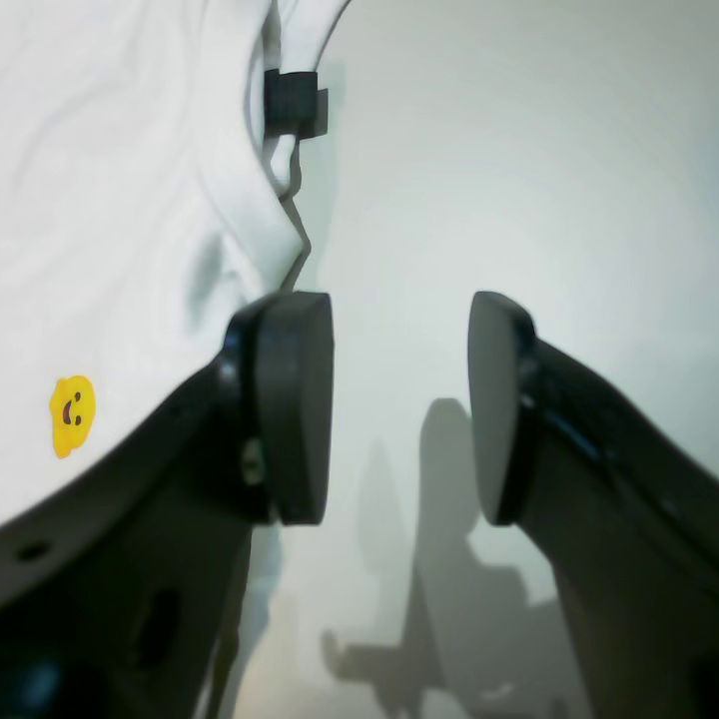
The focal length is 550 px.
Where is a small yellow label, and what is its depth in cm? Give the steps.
Pixel: (74, 390)
Edge pixels: (72, 376), (72, 450)
Size in pixels = 450 − 376 = 74 px
Actual size ≈ 3.1 cm
Distance from the camera = focal length × actual size ÷ size in pixels = 550 × 3.1 ÷ 74 = 23.0 cm
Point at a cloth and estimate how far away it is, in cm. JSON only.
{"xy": [43, 231], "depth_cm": 24.3}
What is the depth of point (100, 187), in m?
0.24
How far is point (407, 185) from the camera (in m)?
0.20
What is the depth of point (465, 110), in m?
0.20
